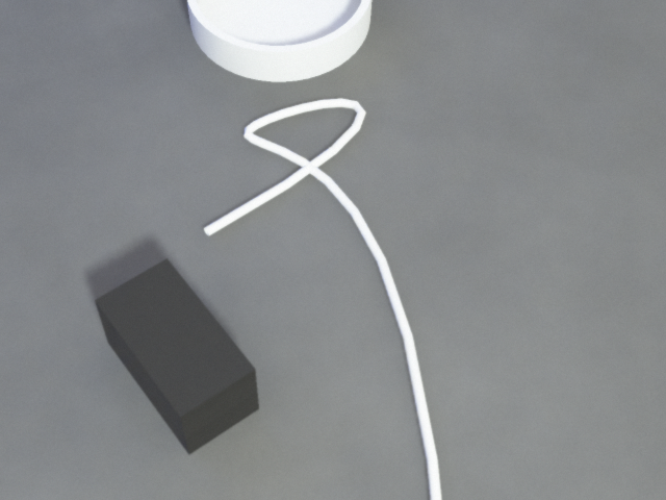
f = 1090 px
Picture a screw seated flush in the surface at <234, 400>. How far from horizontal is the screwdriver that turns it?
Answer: 0 degrees
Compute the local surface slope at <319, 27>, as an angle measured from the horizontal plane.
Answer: 0 degrees
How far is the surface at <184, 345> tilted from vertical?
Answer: 90 degrees
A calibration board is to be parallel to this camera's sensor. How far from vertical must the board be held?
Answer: 55 degrees
